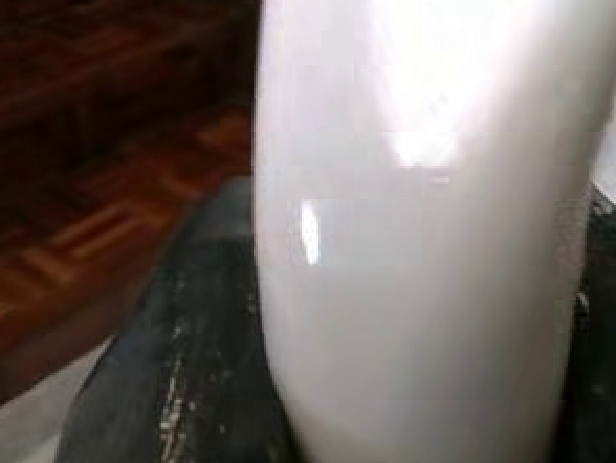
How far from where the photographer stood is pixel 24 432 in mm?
1069

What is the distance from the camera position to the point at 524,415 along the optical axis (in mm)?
58

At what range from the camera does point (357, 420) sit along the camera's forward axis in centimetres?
5.7

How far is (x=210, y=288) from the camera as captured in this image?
0.061m

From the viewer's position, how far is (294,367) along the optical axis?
5.8cm

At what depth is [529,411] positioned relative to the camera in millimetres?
58
